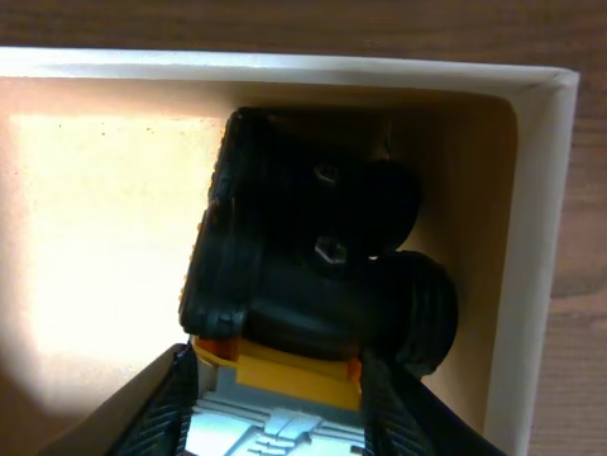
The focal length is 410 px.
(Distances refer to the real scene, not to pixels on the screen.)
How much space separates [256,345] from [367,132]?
101 millimetres

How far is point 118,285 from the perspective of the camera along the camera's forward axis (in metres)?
0.17

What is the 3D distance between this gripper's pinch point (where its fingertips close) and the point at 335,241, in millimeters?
36

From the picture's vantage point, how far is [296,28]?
15.9 cm

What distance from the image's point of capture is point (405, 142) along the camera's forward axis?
16.0 cm

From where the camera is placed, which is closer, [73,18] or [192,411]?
[192,411]

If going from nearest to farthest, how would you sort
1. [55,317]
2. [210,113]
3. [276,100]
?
[276,100], [210,113], [55,317]

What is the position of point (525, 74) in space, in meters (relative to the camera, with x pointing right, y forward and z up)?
(0.036, 0.068, 0.025)

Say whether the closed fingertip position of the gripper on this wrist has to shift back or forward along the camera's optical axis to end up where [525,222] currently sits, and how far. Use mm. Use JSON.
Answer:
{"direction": "back", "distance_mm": 19}

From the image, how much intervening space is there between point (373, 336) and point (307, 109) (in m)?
0.08

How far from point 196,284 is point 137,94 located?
0.05 m

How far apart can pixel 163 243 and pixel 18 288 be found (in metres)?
0.07

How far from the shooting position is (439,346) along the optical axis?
10.0cm

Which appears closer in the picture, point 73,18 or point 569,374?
point 73,18

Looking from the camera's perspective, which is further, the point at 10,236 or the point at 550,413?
the point at 550,413

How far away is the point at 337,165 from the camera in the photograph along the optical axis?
0.12 metres

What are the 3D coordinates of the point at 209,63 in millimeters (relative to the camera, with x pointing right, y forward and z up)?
(-16, 70, 28)

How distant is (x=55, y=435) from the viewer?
182 mm

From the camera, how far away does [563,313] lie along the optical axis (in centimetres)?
18.8

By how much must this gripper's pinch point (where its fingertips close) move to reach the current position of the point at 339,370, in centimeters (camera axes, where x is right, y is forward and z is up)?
(1.5, 0.6, 0.0)

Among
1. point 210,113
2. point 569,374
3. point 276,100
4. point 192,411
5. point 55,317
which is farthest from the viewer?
point 569,374

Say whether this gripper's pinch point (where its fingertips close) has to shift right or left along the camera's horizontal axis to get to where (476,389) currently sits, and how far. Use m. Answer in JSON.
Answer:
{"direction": "right", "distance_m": 0.044}

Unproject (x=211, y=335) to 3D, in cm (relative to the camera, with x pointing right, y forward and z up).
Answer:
(-2.1, 9.4, -2.5)

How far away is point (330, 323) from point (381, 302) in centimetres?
1.4

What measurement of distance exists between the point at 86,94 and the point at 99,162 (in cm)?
6.6

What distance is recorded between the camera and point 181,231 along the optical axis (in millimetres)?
170

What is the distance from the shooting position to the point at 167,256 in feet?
0.56
